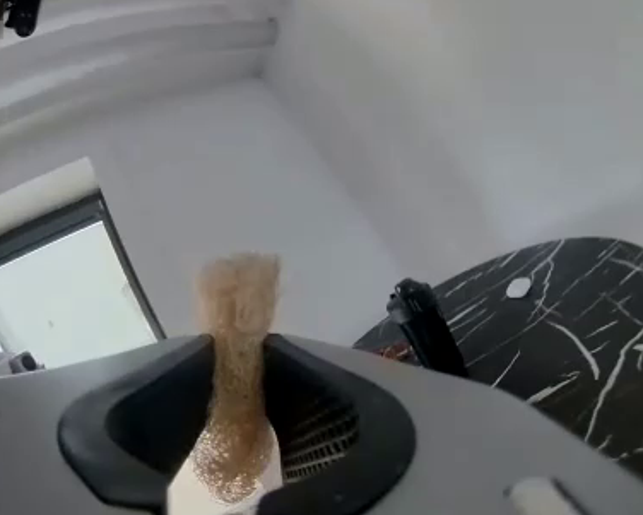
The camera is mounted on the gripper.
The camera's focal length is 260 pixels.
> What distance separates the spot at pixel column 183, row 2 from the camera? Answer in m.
about 0.560 meters
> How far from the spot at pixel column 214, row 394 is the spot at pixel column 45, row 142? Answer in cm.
about 119.7 centimeters
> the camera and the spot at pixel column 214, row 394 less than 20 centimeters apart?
yep
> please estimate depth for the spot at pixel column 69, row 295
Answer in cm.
about 88.7 centimeters
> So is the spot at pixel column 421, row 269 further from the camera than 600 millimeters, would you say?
yep
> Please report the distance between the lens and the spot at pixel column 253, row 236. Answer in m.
about 0.969 meters
